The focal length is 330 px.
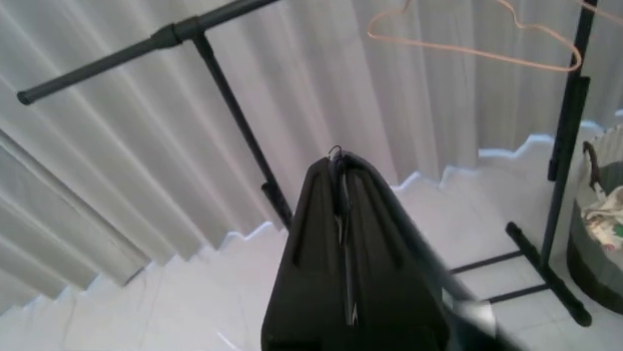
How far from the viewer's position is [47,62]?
1071 mm

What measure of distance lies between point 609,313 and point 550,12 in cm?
103.0

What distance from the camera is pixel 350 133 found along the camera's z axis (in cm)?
145.0

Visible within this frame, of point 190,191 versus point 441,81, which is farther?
point 190,191

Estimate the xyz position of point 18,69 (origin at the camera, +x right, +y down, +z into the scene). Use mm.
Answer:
(-986, -356, 1073)

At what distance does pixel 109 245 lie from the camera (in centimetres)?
163.8

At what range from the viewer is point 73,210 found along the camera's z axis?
1476mm

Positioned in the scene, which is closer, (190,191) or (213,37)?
(213,37)

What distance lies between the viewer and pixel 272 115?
1346 millimetres

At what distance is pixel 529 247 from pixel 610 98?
0.804 m

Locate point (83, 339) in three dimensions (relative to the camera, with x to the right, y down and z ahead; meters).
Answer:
(-1.124, 0.809, 1.566)

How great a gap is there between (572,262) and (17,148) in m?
2.058

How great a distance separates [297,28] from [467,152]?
95.3 cm

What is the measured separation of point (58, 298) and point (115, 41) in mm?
1585

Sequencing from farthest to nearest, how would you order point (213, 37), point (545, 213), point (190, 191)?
point (190, 191)
point (545, 213)
point (213, 37)

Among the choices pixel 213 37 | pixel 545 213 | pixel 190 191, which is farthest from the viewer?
pixel 190 191

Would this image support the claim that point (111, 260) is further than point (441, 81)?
Yes

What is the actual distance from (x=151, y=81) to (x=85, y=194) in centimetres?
62.9

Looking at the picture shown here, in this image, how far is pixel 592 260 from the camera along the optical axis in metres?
0.912

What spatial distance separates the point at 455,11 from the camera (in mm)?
1149

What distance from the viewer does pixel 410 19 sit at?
1.150 metres

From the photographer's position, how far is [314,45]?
3.889 ft

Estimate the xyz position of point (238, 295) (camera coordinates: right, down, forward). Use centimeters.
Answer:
(-33.1, 54.7, 147.4)
